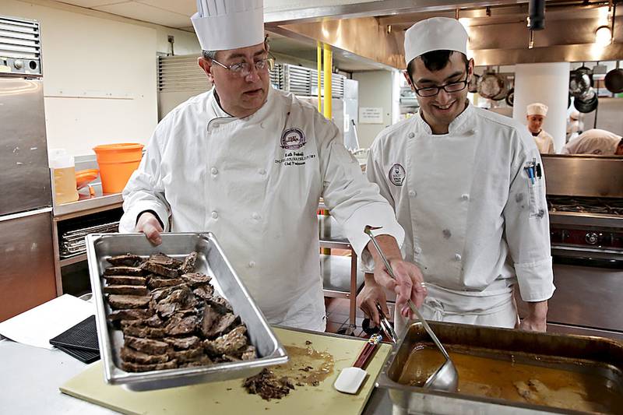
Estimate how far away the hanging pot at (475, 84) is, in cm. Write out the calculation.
Endpoints: (475, 73), (471, 93)
Physical size ~ 22.8 cm
Apparent size = sqrt((475 - 471)**2 + (93 - 73)**2) = 20 px
Focal length ~ 520 px
Depth = focal length * physical size / apparent size = 520 * 22.8 / 20 = 592.8 cm
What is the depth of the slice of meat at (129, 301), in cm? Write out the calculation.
Endpoints: (108, 301), (149, 302)
Physical size ~ 10.5 cm
Apparent size = sqrt((149 - 108)**2 + (302 - 301)**2) = 41 px
Depth = focal length * physical size / apparent size = 520 * 10.5 / 41 = 133.2 cm
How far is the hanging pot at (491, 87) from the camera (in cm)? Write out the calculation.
Endpoints: (477, 87), (505, 87)
Physical size ~ 30.2 cm
Apparent size = 505 - 477 = 28 px
Depth = focal length * physical size / apparent size = 520 * 30.2 / 28 = 560.9 cm
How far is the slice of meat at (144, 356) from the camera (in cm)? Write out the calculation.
Endpoints: (120, 352), (169, 360)
Physical size ~ 10.1 cm
Apparent size = sqrt((169 - 120)**2 + (360 - 352)**2) = 50 px
Depth = focal length * physical size / apparent size = 520 * 10.1 / 50 = 105.0 cm
